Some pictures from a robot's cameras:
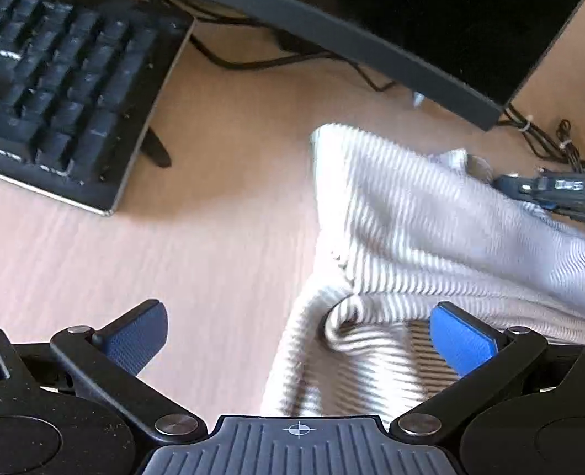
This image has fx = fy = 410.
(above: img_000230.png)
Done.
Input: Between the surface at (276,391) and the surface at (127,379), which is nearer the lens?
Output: the surface at (127,379)
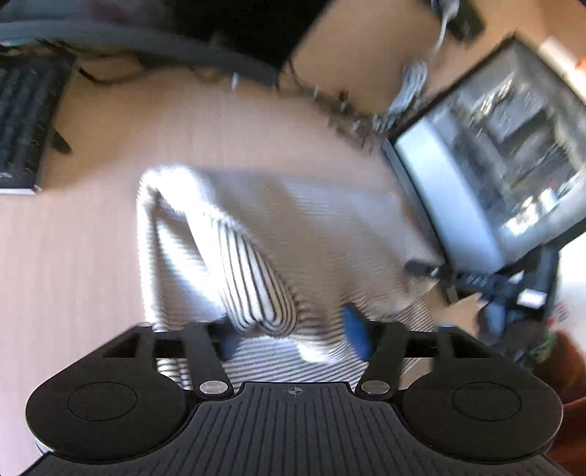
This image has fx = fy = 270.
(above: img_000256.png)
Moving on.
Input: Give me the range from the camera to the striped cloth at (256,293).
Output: 13.5 centimeters
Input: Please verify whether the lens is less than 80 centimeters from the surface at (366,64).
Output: yep
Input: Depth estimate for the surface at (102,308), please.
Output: 13.1 centimeters
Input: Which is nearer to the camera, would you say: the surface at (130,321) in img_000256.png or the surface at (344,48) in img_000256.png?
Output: the surface at (130,321) in img_000256.png
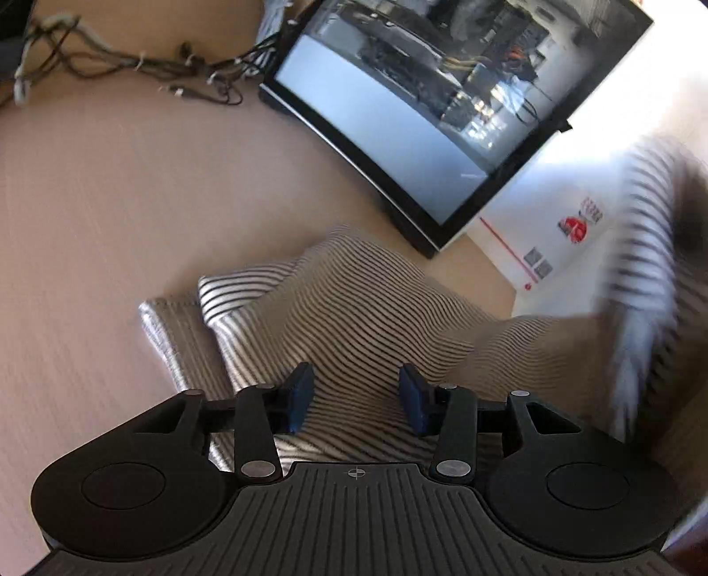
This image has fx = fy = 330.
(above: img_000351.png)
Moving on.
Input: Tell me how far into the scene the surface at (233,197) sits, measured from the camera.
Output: 23.6 centimeters
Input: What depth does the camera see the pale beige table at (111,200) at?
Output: 16.1 centimeters
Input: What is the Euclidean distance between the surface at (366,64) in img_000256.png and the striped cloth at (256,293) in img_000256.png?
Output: 47.7 centimeters
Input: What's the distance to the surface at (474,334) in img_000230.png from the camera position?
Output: 10.7 centimeters
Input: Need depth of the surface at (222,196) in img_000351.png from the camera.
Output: 22.7 centimeters
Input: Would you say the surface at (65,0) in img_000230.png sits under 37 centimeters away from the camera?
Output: yep
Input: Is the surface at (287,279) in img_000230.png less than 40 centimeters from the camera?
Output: yep
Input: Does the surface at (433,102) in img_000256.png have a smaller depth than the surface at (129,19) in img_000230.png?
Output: nope
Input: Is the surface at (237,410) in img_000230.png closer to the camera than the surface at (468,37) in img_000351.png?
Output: yep
